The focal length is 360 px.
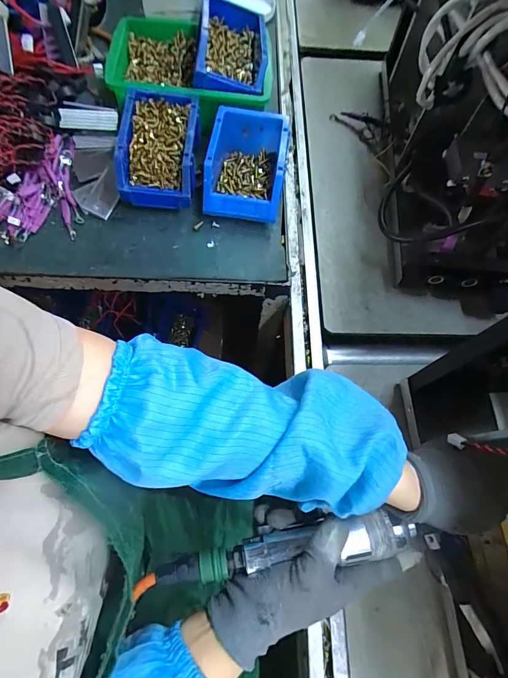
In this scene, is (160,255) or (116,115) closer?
(160,255)

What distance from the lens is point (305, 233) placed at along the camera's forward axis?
568 mm

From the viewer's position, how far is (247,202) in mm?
508

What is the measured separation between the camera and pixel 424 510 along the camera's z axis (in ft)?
0.937

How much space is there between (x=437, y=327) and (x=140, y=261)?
0.433 meters

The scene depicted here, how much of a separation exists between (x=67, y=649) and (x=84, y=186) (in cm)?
54.3

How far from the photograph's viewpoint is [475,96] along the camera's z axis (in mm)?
482

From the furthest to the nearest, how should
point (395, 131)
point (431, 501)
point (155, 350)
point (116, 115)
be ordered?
point (395, 131) > point (116, 115) > point (431, 501) > point (155, 350)

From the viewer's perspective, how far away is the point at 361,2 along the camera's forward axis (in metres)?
0.840

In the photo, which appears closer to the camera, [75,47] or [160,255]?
[160,255]

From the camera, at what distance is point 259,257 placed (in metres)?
0.525

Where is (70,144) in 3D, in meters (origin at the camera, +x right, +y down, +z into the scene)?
(-0.284, -0.302, 0.552)

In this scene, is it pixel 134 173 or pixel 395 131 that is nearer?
pixel 134 173

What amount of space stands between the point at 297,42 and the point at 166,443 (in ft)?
3.179

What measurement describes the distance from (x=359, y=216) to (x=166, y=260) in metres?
0.342

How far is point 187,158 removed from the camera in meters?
0.487

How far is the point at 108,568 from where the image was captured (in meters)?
0.279

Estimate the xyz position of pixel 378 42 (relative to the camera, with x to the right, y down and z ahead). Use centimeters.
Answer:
(25.8, -61.2, 73.6)

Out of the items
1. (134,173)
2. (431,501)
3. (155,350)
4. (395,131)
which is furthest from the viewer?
(395,131)

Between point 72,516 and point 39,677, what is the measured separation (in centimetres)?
7.8

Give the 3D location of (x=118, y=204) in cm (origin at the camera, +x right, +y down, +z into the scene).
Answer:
(-19.7, -19.6, 51.9)

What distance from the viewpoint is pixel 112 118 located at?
566mm

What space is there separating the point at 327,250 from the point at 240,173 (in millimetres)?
181
